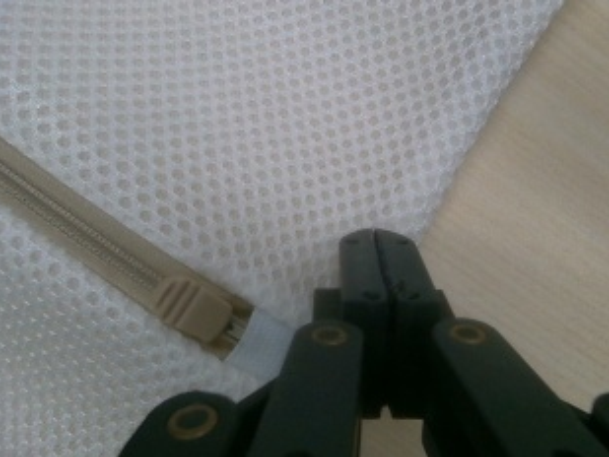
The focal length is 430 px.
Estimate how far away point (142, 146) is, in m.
0.11
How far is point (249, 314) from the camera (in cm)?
9.5
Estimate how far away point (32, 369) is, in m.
0.10
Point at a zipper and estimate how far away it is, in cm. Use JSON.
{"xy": [198, 308], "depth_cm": 9.6}
